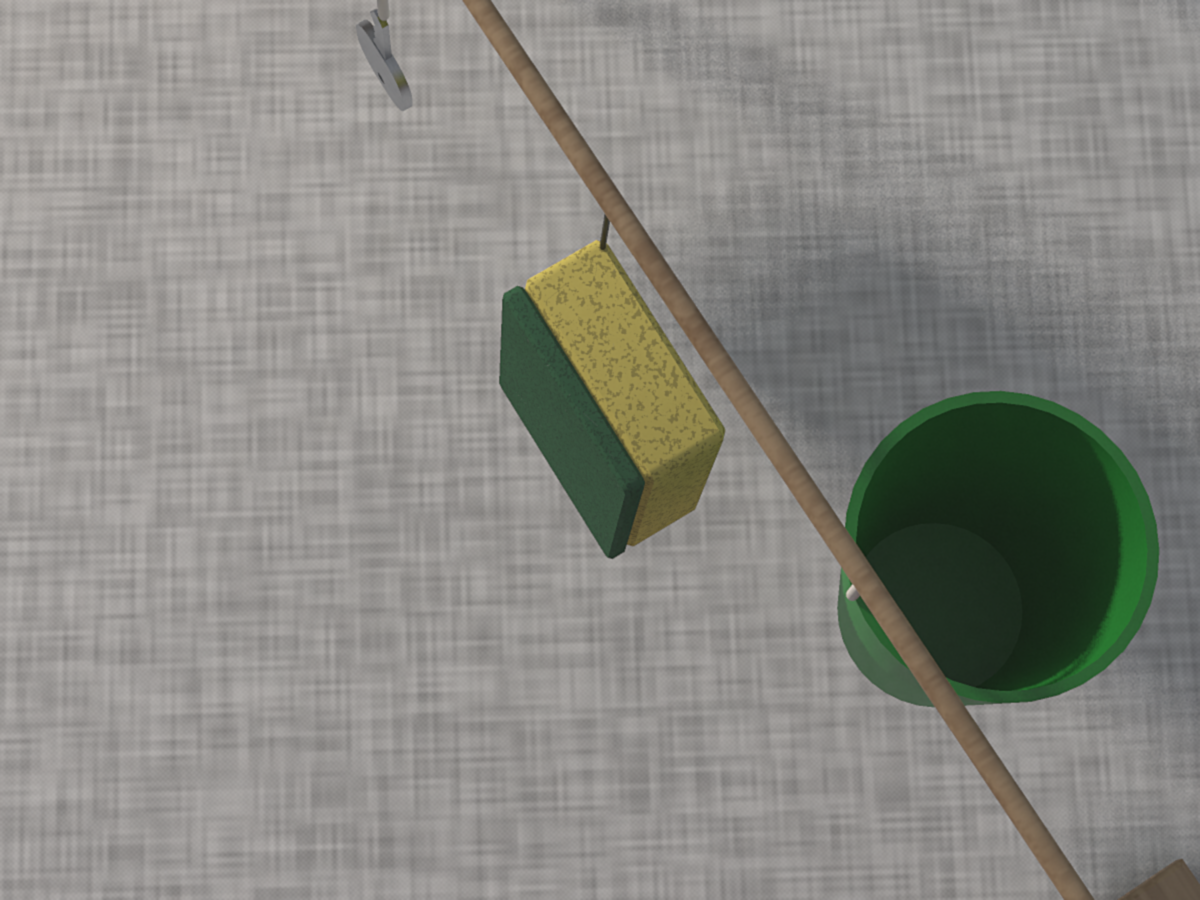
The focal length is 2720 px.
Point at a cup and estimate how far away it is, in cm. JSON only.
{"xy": [1000, 549], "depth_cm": 75.8}
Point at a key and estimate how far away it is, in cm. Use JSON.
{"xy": [384, 59], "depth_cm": 81.2}
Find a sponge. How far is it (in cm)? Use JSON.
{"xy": [606, 398], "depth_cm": 68.6}
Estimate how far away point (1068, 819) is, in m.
0.851
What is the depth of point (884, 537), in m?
0.758
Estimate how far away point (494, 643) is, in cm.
85.5
